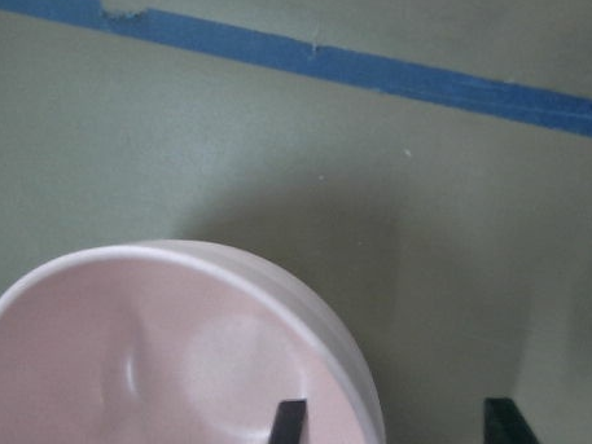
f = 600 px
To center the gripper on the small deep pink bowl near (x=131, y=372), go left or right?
Left!
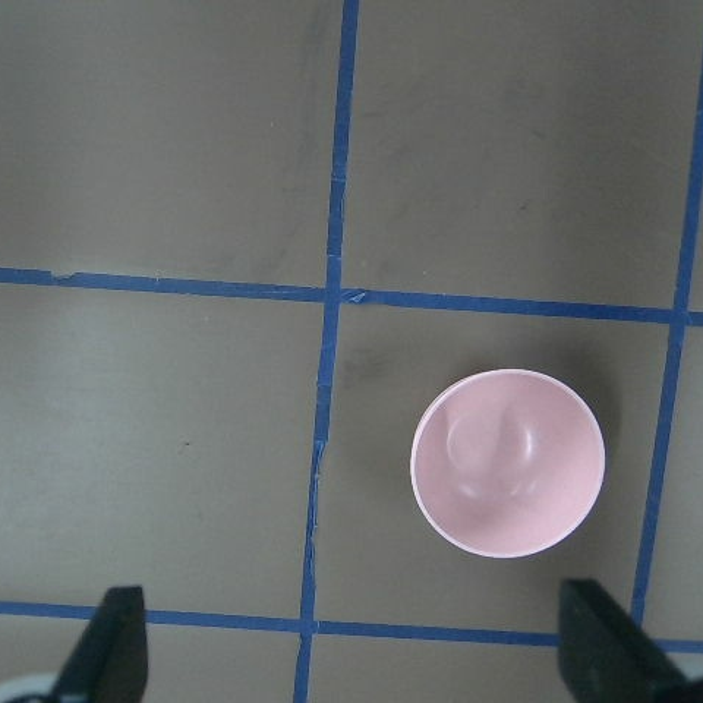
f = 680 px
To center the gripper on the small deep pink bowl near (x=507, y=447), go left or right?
Right!
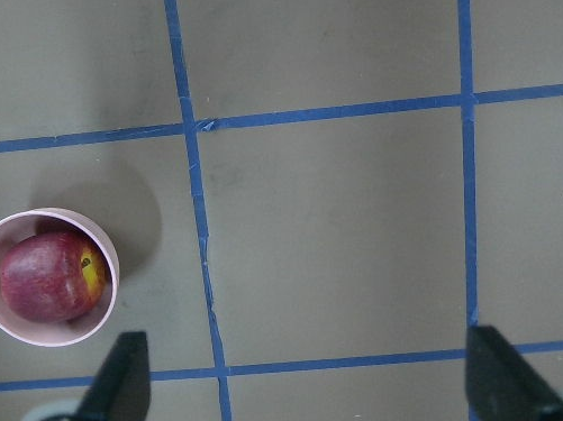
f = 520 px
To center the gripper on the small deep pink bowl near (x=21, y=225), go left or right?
Left!
